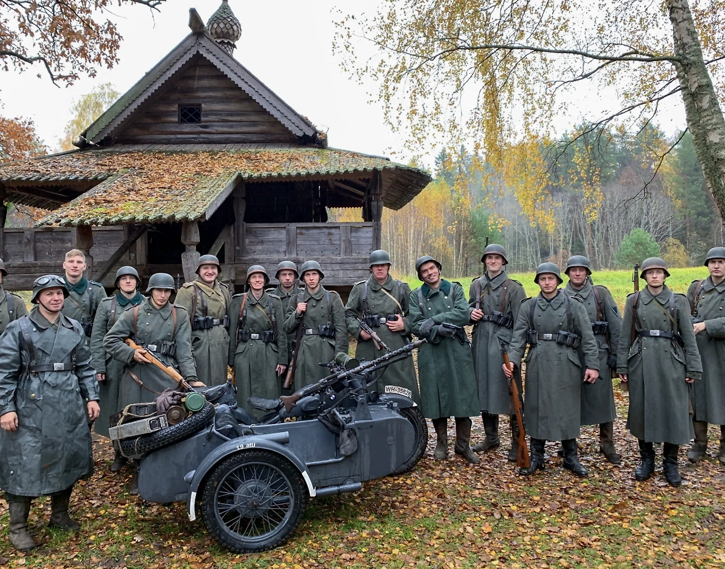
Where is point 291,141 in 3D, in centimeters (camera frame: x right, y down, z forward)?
(-194, -392, 1415)

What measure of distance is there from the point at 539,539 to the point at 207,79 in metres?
13.8

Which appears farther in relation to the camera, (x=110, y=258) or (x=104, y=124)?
(x=104, y=124)

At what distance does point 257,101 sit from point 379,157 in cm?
394

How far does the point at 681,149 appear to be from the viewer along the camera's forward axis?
3847 cm

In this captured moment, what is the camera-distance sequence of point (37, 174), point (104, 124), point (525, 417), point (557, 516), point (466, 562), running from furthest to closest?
1. point (104, 124)
2. point (37, 174)
3. point (525, 417)
4. point (557, 516)
5. point (466, 562)

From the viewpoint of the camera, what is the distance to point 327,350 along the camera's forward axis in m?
6.08

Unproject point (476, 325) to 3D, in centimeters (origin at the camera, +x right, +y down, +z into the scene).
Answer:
(137, 49, 625)

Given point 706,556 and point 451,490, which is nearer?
point 706,556

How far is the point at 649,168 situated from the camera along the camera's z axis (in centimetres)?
4272

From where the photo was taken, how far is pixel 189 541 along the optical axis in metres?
4.18

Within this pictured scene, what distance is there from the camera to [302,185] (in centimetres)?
1491

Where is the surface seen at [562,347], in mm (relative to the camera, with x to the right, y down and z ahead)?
(2105, 663, 5445)

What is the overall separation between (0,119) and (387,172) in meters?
18.5

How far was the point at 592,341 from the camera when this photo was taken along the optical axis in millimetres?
5379

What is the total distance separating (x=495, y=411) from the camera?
594cm

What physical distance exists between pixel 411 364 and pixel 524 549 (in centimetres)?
230

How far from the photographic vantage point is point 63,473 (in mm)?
4168

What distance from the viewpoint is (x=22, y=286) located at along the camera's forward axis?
38.1ft

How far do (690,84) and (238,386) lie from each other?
797 centimetres

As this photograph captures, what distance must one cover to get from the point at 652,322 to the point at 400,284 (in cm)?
270

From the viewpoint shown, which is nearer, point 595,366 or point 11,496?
point 11,496

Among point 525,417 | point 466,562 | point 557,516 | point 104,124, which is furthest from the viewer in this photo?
point 104,124
